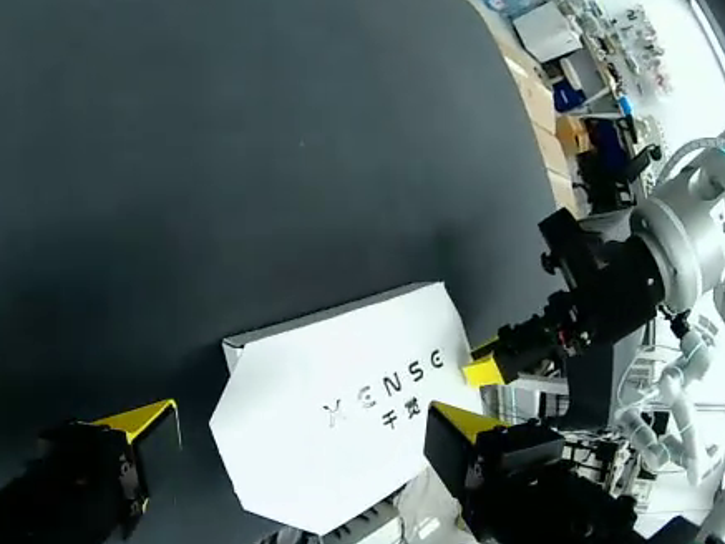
Quick one: depth of point (x=544, y=57), in centimeters?
Answer: 294.7
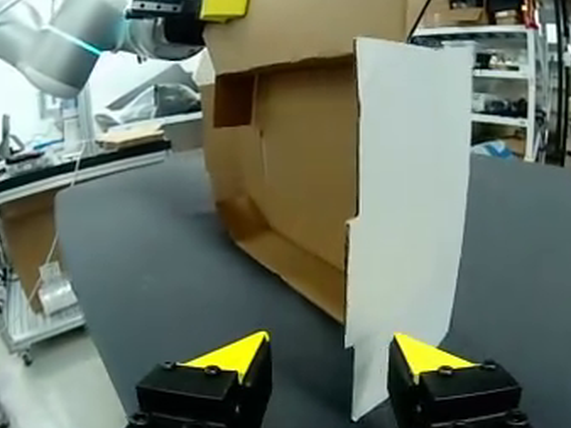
Quick one: depth of point (x=92, y=224), in centimeters?
Answer: 39.1
